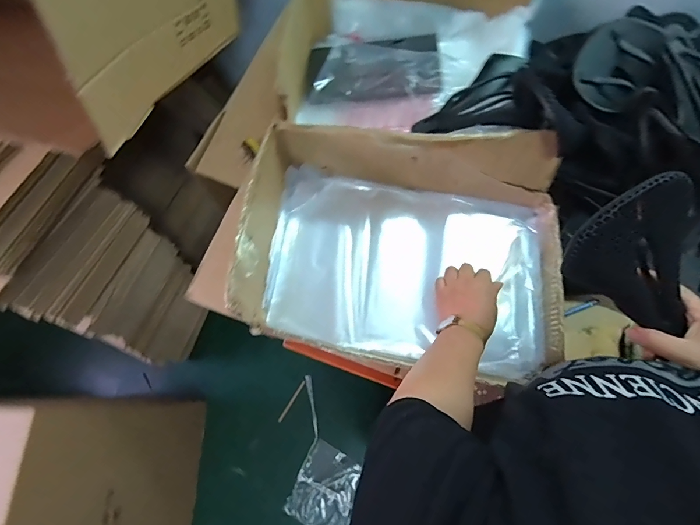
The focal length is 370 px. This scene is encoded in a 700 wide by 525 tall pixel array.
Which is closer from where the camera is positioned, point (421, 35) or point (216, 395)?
point (421, 35)

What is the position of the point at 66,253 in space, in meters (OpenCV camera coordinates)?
(-0.559, -0.018, 0.735)

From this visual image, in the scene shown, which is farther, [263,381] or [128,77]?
[263,381]

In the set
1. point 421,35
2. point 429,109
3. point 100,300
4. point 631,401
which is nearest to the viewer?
point 631,401

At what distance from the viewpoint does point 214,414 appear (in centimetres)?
121.5

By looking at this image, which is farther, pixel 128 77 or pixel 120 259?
pixel 120 259

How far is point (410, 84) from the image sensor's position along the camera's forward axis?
0.683 meters

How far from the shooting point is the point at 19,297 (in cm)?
68.2

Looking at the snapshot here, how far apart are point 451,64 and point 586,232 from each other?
46.8 centimetres

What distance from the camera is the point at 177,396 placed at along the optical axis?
1242 millimetres

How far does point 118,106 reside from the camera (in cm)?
48.4

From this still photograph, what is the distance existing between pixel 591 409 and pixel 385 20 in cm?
74.2

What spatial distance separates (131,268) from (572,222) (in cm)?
95.7

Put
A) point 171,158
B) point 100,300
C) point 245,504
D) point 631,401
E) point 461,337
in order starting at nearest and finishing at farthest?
point 631,401
point 461,337
point 100,300
point 171,158
point 245,504

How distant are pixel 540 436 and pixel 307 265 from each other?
460 millimetres

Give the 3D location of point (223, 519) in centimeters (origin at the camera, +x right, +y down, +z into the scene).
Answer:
(-38.4, 78.3, 113.4)

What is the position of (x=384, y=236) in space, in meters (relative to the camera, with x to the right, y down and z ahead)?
(0.058, -0.043, 0.622)

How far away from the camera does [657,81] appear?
1.854 ft

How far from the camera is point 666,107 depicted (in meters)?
0.488

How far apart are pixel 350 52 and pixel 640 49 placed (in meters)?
0.478

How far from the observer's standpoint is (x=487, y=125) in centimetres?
61.5

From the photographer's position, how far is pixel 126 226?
2.725 ft

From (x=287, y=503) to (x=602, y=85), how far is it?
1.309 metres
